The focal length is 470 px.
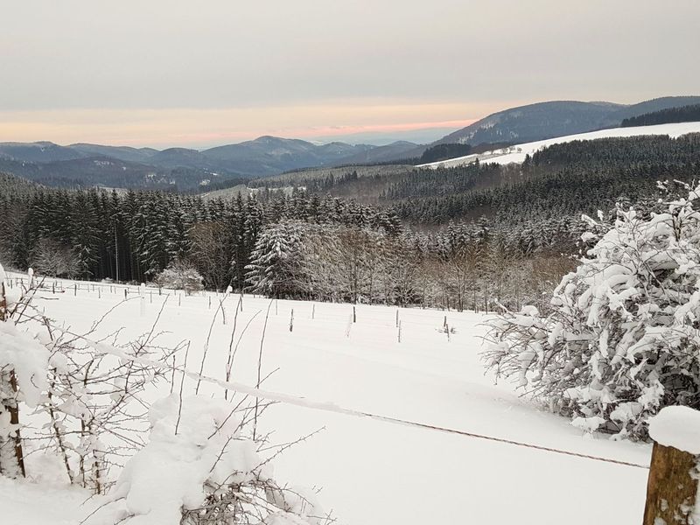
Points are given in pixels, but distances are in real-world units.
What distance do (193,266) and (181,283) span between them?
22.6 feet

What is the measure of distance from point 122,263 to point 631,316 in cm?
6088

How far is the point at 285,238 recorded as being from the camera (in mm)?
41219

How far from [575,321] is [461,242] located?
184ft

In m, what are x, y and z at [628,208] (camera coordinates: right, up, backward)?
(3.94, 0.76, -6.61)

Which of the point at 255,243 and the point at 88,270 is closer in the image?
the point at 255,243

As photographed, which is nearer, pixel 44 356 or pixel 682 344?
pixel 44 356

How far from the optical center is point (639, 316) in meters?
5.45

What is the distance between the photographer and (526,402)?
276 inches

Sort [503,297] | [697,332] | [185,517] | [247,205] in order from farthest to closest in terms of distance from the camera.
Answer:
[247,205] → [503,297] → [697,332] → [185,517]

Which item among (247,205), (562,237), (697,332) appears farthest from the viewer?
(562,237)

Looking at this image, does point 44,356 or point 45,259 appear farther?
point 45,259

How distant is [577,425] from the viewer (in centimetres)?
530

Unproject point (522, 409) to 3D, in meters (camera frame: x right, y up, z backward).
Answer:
(2.33, -1.99, -6.30)

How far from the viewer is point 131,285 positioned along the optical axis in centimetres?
4275

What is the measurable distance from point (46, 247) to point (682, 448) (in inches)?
2410

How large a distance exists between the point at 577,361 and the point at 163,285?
132 feet

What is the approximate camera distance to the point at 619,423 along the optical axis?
217 inches

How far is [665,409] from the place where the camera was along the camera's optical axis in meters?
1.18

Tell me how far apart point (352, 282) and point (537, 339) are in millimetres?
35248

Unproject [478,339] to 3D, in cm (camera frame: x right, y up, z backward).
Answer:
(437, -261, -1594)

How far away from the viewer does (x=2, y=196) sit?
234 ft

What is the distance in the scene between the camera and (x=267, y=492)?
6.95 ft
